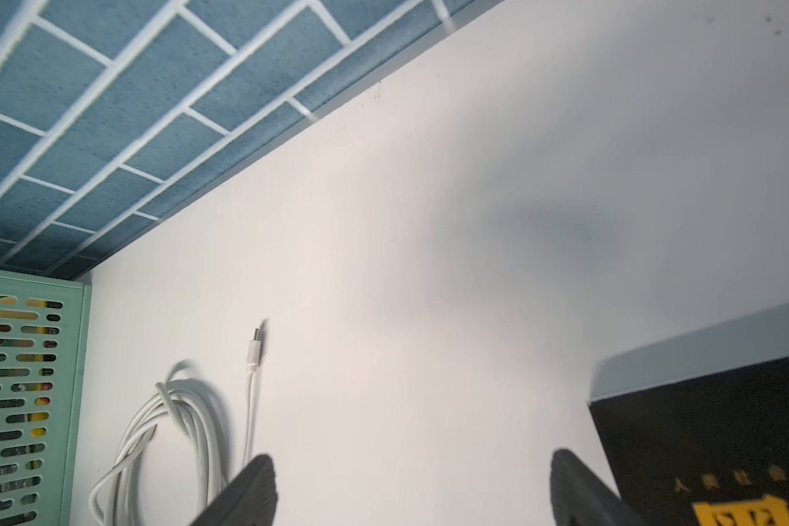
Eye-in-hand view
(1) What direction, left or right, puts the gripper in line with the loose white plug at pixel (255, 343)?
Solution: Confirmed: left.
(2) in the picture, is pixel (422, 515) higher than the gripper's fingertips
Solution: No.
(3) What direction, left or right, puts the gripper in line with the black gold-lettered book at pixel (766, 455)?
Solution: Confirmed: right.
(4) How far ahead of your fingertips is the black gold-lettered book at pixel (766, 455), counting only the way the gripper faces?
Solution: 1.0cm or so.
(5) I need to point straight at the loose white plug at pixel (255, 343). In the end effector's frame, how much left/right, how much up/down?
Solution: It's 9.9cm left and 6.3cm down in the gripper's frame.
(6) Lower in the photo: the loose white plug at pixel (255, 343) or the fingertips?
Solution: In the photo, the fingertips appear lower than the loose white plug at pixel (255, 343).
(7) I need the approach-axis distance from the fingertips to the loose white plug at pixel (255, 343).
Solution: Still 12.5cm.
